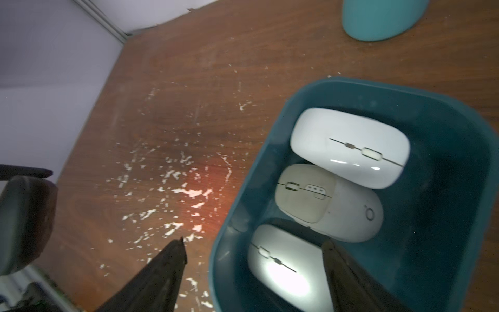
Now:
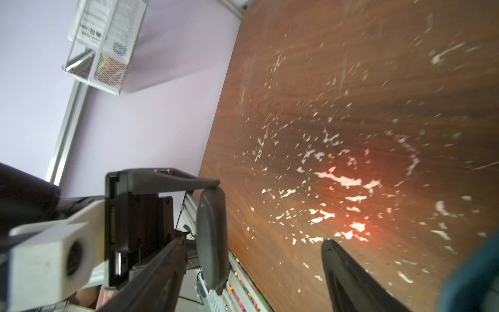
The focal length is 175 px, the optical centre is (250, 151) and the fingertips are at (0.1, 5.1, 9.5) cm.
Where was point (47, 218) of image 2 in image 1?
out of view
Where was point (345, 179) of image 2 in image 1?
[192, 191]
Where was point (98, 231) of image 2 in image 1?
out of view
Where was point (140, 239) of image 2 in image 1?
out of view
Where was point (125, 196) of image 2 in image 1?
out of view
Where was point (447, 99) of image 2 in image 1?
[244, 132]
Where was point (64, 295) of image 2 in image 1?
out of view
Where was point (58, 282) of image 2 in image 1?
out of view
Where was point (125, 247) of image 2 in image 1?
out of view
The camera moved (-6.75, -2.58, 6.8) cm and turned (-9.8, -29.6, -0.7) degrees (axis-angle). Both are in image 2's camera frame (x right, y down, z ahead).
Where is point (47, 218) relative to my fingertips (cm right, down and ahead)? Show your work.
Same point in image 1: out of view, so can't triangulate
Depth ≈ 16.0 cm
Right of the camera ≈ -18.6 cm
Down from the camera ≈ 5.7 cm
From the fingertips = (right, down, depth) − fingertips = (-18.6, 5.7, 16.0) − (0.1, 5.1, 9.5) = (-18.7, 0.6, 6.5) cm
Would the fingertips close on that exact spot? no
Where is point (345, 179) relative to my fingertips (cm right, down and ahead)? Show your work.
Same point in image 1: (192, 191)
Lens distortion: small
Without the rotation = (192, 191) rotated by (9.8, 29.6, 0.7) degrees = (285, 159)
Shift in x = 285 − 345 = -60 px
Pixels from centre = 285 − 250 = 35 px
Depth = (focal length × move right − pixels from centre × move ahead) ÷ shift = (175 × (-6.75) − 35 × 6.8) ÷ (-60) = (-1181.25 − 238) ÷ (-60) = -1419.25 ÷ (-60) = 23.7 cm
Right of the camera ≈ 12.9 cm
Down from the camera ≈ 3.5 cm
From the fingertips = (right, down, depth) − fingertips = (12.9, 3.5, 23.7) − (0.1, 5.1, 9.5) = (12.8, -1.6, 14.2) cm
Would the fingertips close on that exact spot? no
